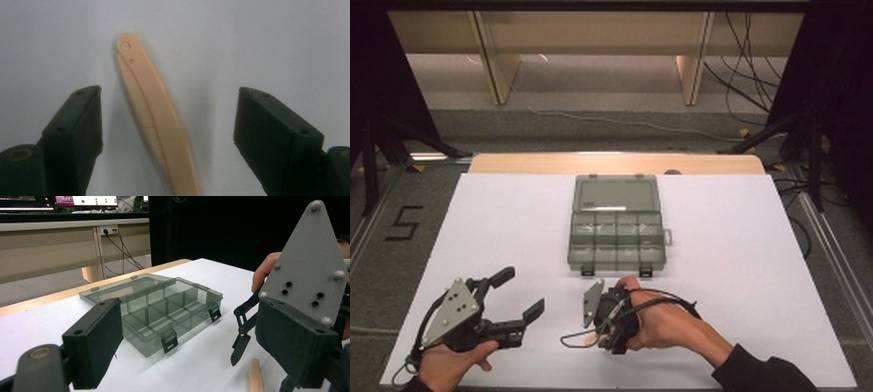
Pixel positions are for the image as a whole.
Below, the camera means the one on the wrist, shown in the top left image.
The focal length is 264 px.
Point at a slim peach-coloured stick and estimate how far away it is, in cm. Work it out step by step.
Position in the image: (159, 123)
Endpoints: (141, 128), (178, 112)
Span in pixels = √((178 - 141)² + (128 - 112)²) = 40 px
Actual span ≈ 1.8 cm
Depth = focal length × actual span / span in pixels = 264 × 1.8 / 40 = 11.9 cm
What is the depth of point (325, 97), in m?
0.131
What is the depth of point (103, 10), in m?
0.123
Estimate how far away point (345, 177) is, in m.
0.057
